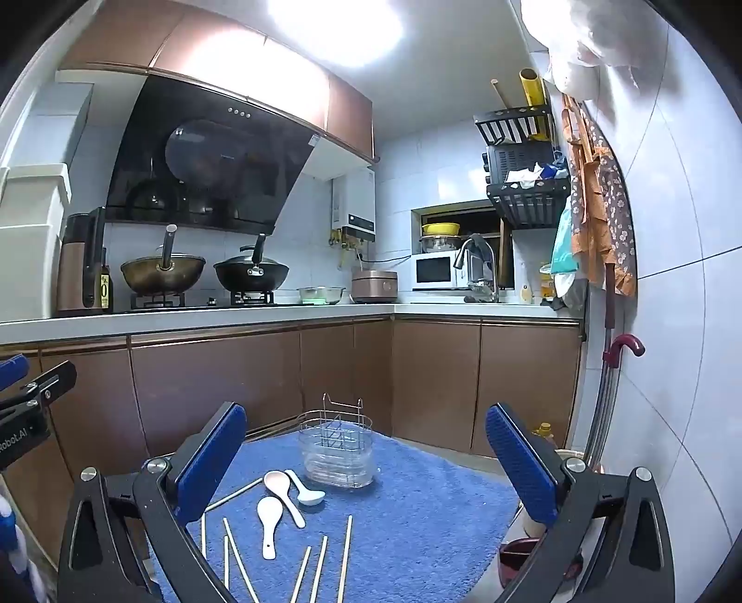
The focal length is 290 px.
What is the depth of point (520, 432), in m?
0.088
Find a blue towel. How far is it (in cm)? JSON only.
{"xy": [418, 515], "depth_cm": 40.3}
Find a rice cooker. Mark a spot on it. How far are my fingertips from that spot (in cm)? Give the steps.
Where the fingertips would meet: at (369, 401), depth ≈ 12.9 cm
Rice cooker: at (374, 285), depth ≈ 177.9 cm
Forward = object depth - fingertip depth = 177.9 - 12.9 = 165.0 cm
Right of the fingertips ≈ 5.1 cm
Down from the fingertips ≈ -26.8 cm
Distance = √(forward² + right² + down²) = √(165.0² + 5.1² + (-26.8)²) = 167.2 cm
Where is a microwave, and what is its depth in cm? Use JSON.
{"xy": [434, 272], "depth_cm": 183.8}
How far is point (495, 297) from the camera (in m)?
1.479
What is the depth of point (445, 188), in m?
1.776
